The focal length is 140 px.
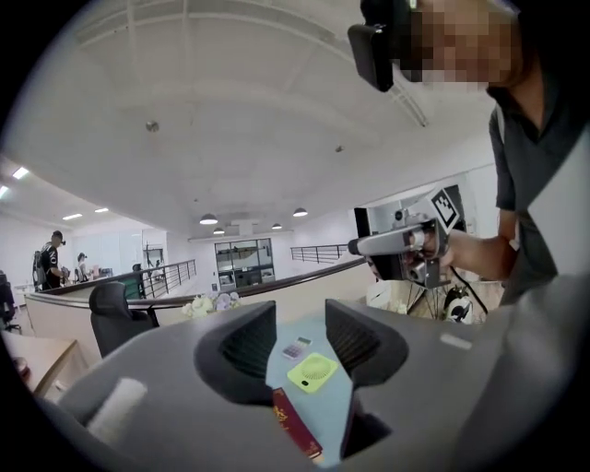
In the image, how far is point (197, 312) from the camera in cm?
52.4

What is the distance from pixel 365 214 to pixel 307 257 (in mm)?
3530

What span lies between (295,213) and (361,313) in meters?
4.86

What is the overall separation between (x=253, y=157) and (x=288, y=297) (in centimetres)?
350.4

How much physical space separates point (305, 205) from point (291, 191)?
115.9 centimetres

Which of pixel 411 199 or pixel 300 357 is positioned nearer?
pixel 300 357

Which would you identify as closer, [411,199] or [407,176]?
[407,176]

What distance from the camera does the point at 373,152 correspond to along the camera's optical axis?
10.818 feet

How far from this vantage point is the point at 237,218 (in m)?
6.60

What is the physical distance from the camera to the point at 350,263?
124.7cm

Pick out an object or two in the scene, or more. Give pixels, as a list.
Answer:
- maroon book [296,425]

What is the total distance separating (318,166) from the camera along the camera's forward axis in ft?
13.45

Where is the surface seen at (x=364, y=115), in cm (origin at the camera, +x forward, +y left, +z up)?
(221.6, -141.3, 247.9)

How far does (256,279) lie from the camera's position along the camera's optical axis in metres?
7.29

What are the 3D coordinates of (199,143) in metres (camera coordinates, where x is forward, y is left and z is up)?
(2.273, 2.060, 1.916)

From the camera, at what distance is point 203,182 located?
3524 mm

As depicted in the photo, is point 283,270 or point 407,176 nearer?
point 407,176

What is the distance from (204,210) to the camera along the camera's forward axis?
4.95m
